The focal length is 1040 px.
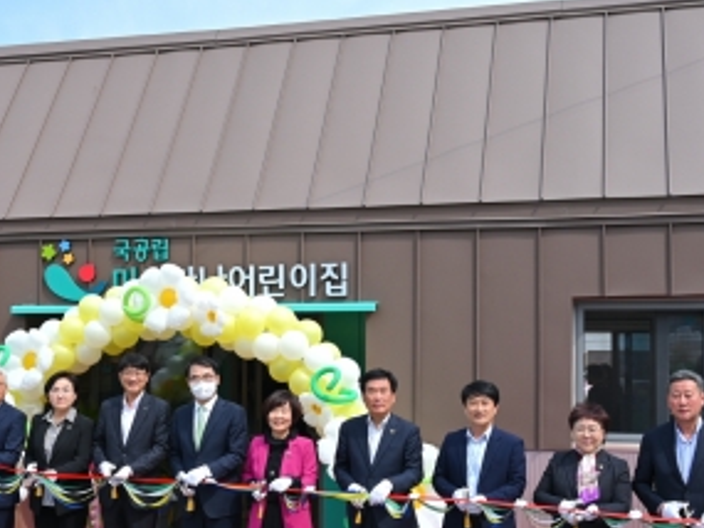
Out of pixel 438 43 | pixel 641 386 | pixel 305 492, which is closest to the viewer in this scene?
pixel 305 492

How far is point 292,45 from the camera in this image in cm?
852

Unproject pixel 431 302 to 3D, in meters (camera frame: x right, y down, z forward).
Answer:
(0.52, 0.26, 6.85)

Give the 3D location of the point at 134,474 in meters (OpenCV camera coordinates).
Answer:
(-1.25, 1.22, 5.86)

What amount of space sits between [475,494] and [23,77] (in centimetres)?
572

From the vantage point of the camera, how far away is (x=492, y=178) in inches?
276

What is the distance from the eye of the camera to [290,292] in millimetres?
7053

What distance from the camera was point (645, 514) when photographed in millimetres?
5024

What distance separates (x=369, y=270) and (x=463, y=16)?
2492 mm

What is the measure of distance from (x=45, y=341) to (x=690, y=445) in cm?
402

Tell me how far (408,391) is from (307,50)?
10.2 feet

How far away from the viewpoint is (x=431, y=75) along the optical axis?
795 centimetres

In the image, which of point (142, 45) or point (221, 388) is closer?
point (221, 388)

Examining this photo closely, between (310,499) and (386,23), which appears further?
(386,23)

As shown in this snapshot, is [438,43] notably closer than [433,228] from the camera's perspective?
No

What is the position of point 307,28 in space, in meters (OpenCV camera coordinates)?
(-0.37, -1.90, 8.53)

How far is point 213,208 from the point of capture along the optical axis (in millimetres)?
7309

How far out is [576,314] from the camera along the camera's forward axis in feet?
22.1

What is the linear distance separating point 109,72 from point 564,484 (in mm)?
5448

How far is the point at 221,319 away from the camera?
627cm

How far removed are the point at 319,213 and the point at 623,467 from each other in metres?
2.82

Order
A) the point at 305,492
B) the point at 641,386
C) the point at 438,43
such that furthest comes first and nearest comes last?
the point at 438,43 > the point at 641,386 > the point at 305,492

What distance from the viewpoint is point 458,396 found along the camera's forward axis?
6745mm
